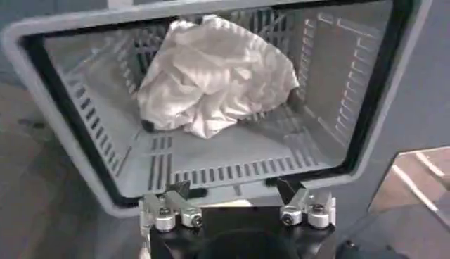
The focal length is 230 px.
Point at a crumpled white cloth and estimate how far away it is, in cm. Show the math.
Location: (211, 74)
Edges: (194, 134), (247, 30)
Size in pixels = √((247 - 194)² + (134 - 30)²) = 117 px
Real size ≈ 23.4 cm
Depth = focal length × real size / size in pixels = 230 × 23.4 / 117 = 46.0 cm
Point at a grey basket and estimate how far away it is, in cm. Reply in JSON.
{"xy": [84, 119], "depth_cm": 32.5}
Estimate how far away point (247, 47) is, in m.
0.440
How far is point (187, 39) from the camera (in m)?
0.426
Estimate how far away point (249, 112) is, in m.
0.514
